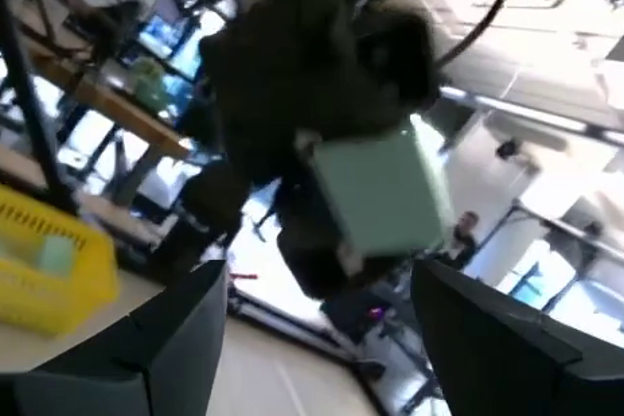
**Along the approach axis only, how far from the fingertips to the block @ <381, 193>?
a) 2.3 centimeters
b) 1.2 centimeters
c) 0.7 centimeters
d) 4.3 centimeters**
a)

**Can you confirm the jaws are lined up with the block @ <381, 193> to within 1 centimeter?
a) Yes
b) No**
b)

